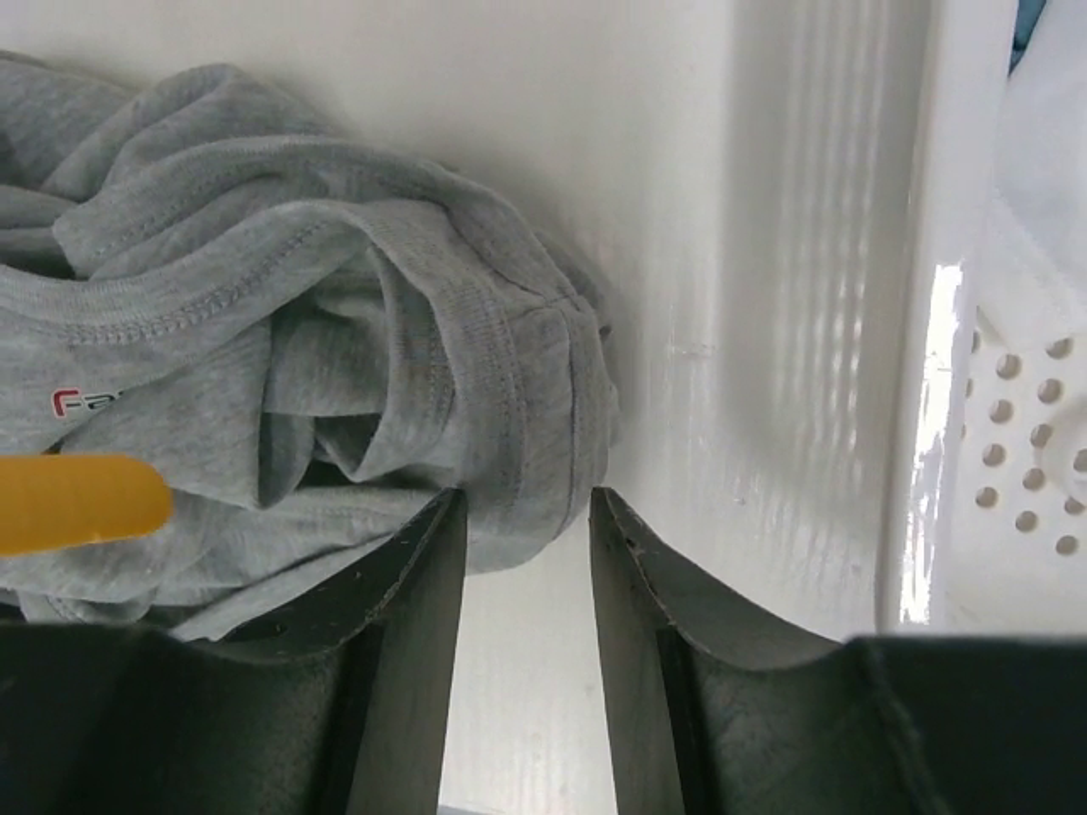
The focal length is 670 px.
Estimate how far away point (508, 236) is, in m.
0.16
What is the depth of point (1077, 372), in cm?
16.8
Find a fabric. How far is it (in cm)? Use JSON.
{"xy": [1031, 292], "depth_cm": 15.5}
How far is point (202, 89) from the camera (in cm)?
17.2
